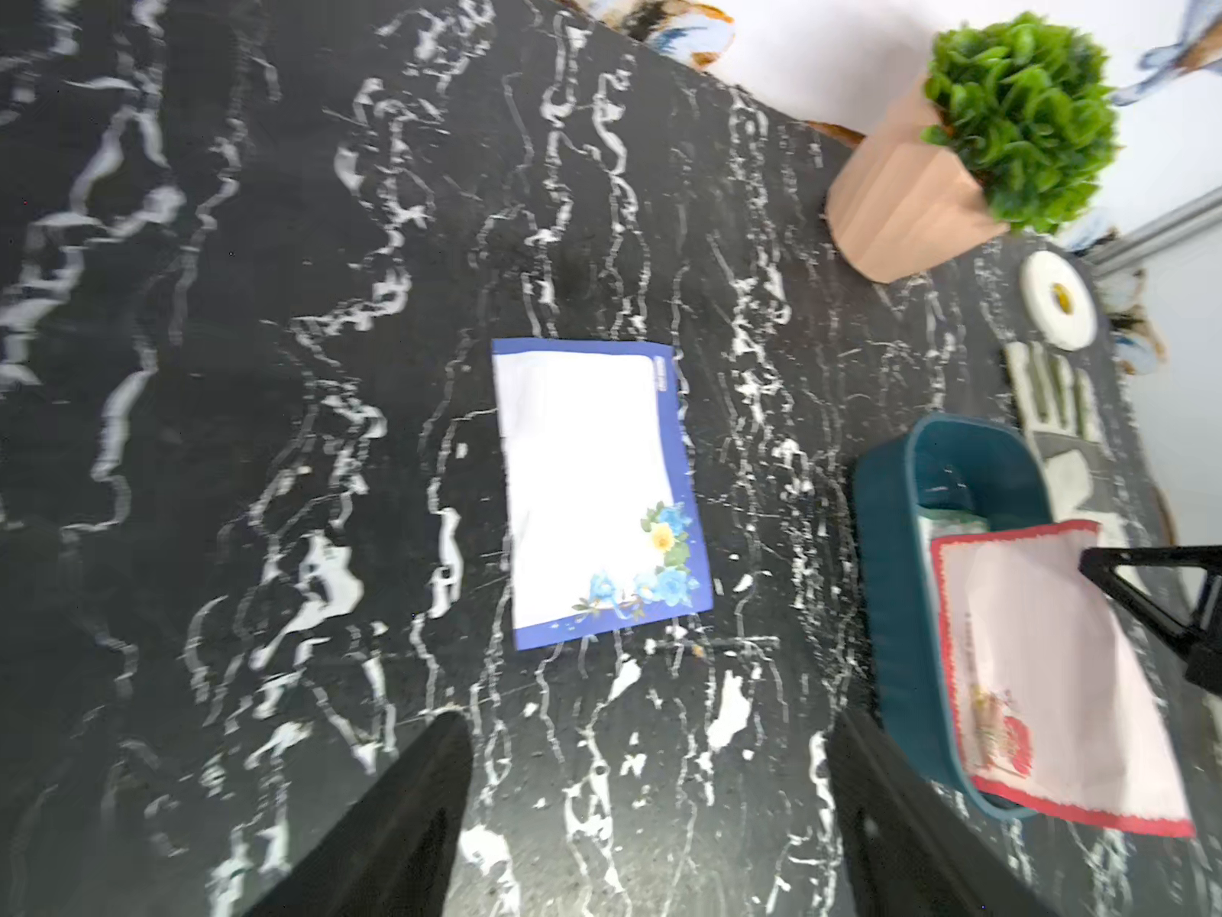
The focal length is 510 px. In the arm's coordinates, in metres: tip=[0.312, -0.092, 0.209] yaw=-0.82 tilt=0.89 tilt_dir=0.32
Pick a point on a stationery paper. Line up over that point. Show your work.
Stationery paper: at (610, 565)
Going straight down, the gripper lands at: (479, 668)
Gap right in the picture ≈ 0.068 m
Gap up in the picture ≈ 0.050 m
Picture right, in the arm's axes = (cos(yaw), sin(yaw)) = (cos(-0.82), sin(-0.82)) = (0.682, -0.731)
Picture up, in the arm's axes = (-sin(yaw), cos(yaw)) = (0.731, 0.682)
Move = gap right × picture right + gap up × picture up = 0.068 × (0.682, -0.731) + 0.050 × (0.731, 0.682) = (0.083, -0.016) m
Goal = tip + move = (0.312, -0.092) + (0.083, -0.016) = (0.395, -0.108) m
Distance to move = √(0.083² + (-0.016)²) = 0.085 m
Lined up before the move (within 0.02 m)? 0.085 ≥ 0.02, so no
